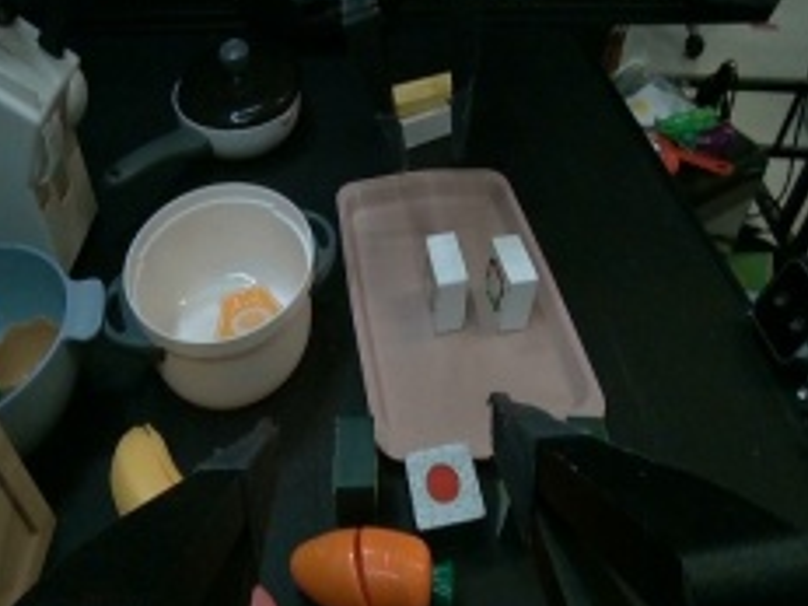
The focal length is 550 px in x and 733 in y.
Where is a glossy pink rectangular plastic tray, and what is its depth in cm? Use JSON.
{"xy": [424, 387], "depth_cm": 35.3}
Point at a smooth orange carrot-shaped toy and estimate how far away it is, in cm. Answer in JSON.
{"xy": [362, 576], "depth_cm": 25.5}
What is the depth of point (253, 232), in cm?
38.0
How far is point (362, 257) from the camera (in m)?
0.419
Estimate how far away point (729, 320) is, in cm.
39.4
